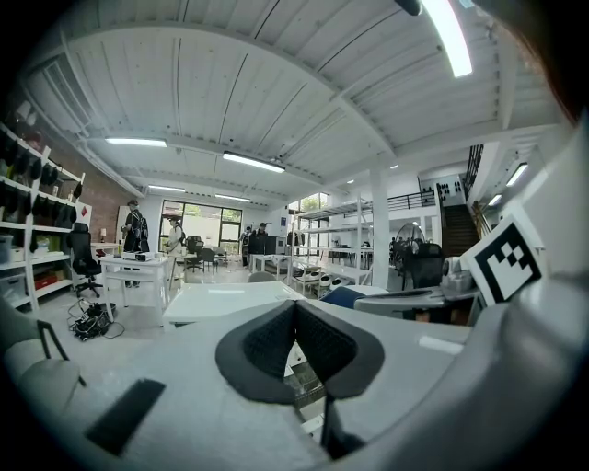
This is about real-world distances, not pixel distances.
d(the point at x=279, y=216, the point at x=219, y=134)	3.54 meters
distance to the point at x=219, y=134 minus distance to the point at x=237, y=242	-2.65 meters
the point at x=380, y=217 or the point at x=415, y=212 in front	the point at x=380, y=217
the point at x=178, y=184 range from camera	3.55 meters
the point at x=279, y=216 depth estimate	5.28 meters
